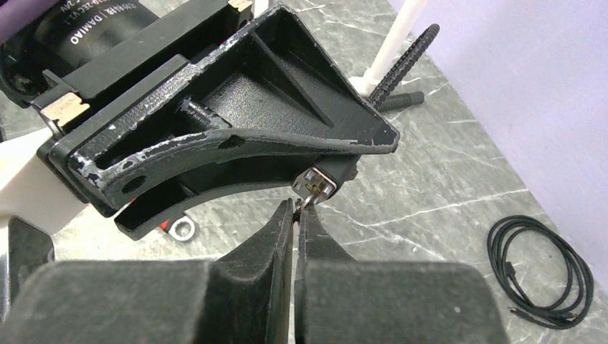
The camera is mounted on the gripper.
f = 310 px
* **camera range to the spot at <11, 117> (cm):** 43.6
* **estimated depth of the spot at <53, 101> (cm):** 8.3
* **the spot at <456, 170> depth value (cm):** 53.3
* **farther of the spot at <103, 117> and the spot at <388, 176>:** spot at <388, 176>
